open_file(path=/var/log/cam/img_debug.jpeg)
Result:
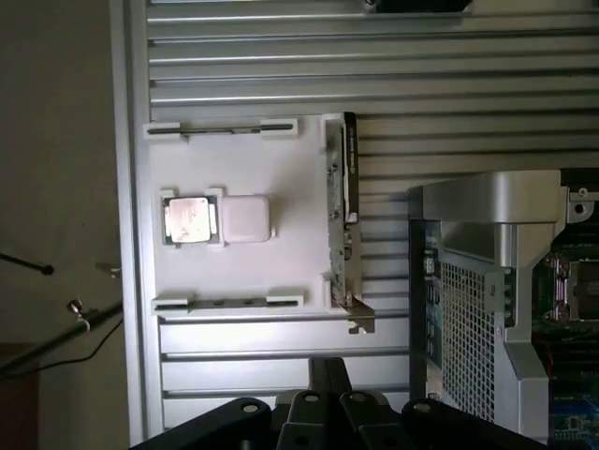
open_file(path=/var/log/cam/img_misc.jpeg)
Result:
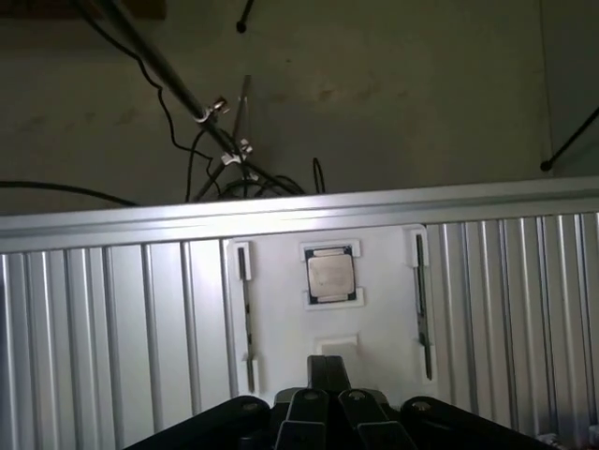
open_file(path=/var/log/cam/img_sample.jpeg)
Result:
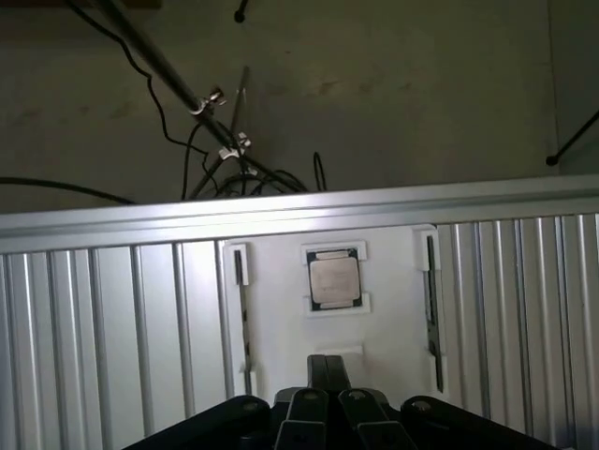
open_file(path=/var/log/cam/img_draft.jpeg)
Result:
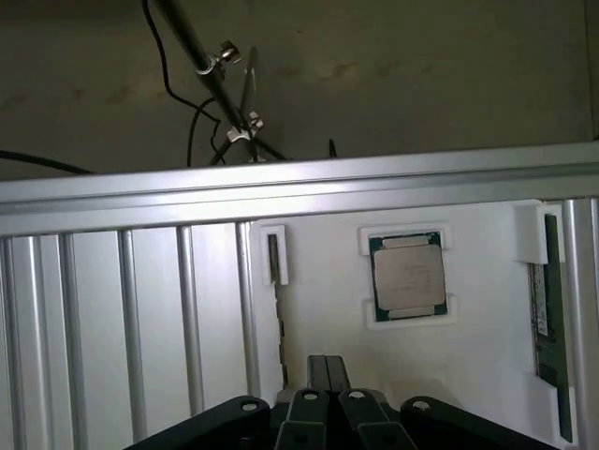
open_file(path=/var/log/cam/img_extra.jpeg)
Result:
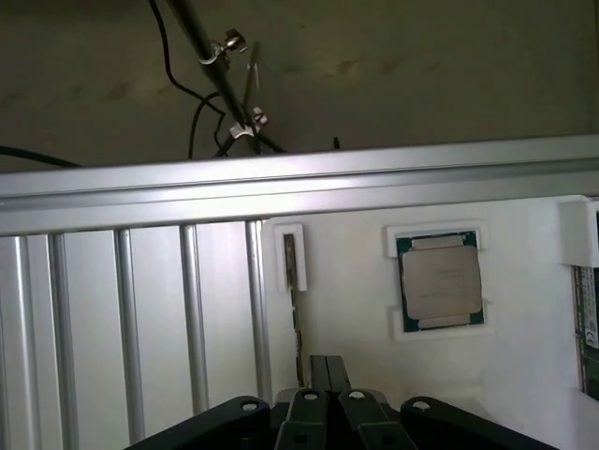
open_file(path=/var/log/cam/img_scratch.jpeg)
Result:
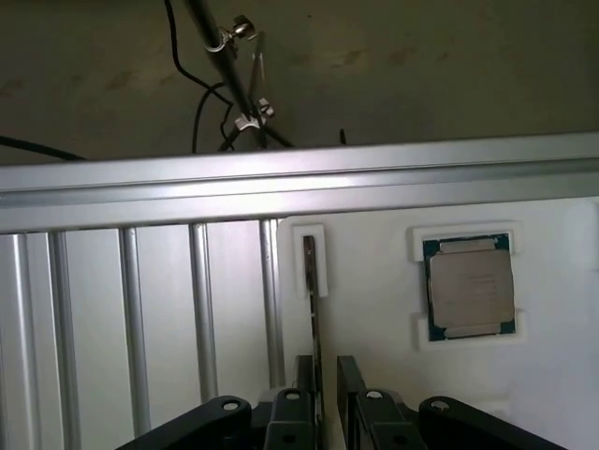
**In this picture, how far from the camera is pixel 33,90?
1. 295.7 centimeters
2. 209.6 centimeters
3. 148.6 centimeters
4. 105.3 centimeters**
4

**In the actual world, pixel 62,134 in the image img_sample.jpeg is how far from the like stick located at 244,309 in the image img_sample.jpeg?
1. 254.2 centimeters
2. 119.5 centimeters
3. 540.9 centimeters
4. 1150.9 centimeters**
2

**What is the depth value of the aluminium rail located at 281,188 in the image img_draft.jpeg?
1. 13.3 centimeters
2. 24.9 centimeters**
2

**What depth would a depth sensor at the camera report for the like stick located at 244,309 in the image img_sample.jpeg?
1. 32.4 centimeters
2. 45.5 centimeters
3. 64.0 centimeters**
1

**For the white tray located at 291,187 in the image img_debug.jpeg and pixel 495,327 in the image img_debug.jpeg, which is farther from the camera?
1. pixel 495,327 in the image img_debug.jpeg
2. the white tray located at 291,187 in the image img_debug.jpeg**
2

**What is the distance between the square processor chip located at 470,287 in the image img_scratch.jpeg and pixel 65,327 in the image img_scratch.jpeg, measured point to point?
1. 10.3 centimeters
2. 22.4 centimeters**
2

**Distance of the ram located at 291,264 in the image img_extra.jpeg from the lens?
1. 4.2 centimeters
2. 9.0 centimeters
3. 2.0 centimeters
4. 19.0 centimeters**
4

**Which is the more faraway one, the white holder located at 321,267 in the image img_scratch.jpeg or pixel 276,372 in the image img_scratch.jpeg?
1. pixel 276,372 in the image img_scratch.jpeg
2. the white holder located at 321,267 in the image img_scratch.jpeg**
1

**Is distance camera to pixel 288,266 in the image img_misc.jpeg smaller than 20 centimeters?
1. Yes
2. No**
2

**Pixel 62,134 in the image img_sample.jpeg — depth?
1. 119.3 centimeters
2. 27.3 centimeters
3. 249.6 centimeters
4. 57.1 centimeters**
1

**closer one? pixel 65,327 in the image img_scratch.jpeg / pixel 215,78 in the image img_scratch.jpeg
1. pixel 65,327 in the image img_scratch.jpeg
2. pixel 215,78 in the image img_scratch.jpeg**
1

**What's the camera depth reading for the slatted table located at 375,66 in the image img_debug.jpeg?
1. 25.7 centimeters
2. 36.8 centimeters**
2

